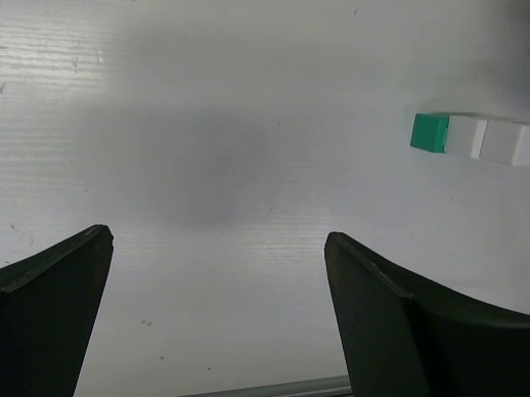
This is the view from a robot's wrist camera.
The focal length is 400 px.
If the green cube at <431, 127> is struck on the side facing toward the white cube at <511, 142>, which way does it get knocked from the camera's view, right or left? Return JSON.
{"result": "left"}

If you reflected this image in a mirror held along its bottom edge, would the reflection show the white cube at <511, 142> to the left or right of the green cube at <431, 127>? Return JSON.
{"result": "right"}

